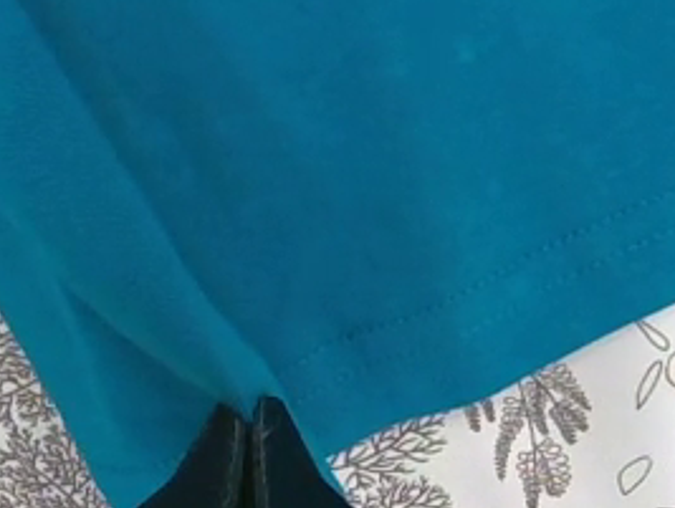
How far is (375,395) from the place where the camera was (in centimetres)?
18.6

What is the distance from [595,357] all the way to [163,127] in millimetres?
90

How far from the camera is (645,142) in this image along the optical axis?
171 mm

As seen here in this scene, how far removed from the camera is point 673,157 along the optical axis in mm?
172

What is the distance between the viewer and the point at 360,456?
0.640ft

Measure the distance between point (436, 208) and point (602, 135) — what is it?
3.0 cm

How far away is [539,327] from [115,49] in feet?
0.29

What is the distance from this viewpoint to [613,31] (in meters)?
0.17

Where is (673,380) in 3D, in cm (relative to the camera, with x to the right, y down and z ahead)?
(6.3, 2.4, 19.1)

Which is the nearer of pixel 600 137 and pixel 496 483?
pixel 600 137

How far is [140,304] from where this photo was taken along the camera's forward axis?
0.16 m

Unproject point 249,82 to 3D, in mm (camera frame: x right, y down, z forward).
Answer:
(-15, -29, 167)

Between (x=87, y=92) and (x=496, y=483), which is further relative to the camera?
(x=496, y=483)

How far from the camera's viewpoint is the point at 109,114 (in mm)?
169

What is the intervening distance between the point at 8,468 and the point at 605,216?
0.12 m

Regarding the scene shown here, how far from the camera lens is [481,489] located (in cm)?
19.8

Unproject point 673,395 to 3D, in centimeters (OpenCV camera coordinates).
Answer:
(6.3, 2.7, 19.2)

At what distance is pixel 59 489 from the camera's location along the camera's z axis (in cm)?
19.7

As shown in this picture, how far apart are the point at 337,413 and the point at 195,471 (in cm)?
8.0

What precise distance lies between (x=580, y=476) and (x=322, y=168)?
0.266 feet
